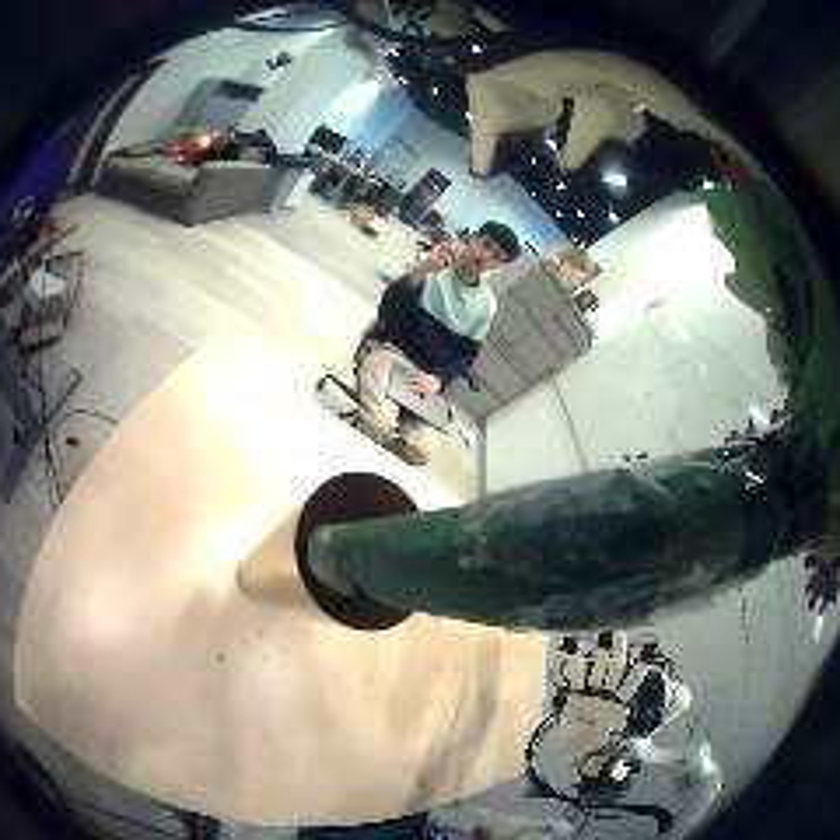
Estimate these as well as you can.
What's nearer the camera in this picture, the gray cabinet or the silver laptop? The silver laptop
